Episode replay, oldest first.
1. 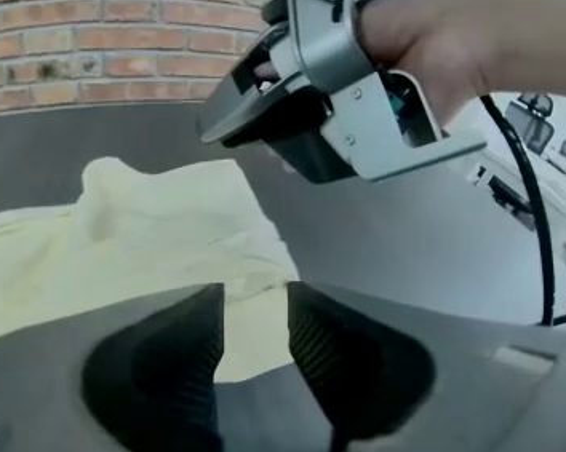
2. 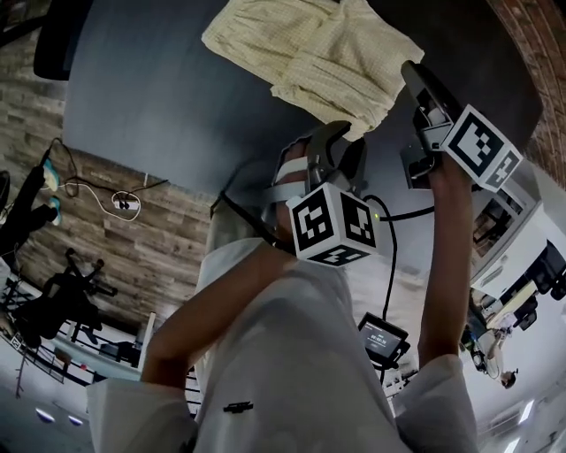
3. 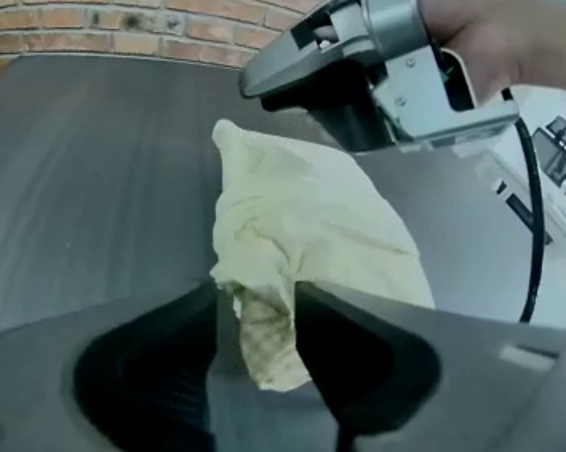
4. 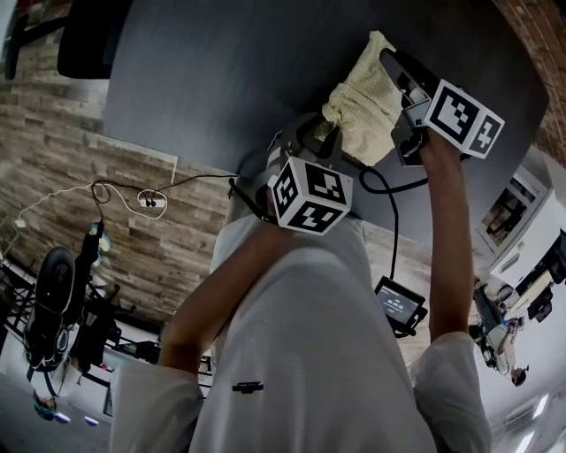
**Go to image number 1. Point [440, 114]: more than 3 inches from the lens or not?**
Yes.

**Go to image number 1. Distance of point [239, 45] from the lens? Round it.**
Roughly 18 inches.

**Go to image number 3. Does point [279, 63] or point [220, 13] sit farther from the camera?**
Point [220, 13].

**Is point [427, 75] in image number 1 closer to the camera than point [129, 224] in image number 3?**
Yes.

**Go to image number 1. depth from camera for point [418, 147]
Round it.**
Roughly 4 inches.

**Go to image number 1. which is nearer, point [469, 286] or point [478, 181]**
Point [469, 286].

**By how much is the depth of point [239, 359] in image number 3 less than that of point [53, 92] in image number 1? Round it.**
6 inches.

